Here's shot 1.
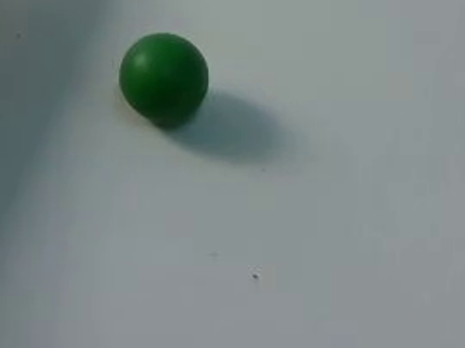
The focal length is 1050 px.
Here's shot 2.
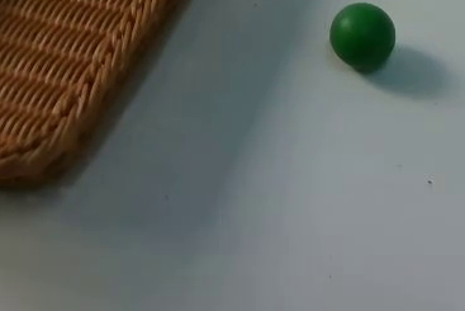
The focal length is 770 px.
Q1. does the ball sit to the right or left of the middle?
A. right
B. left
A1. A

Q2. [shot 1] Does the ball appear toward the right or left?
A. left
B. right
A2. A

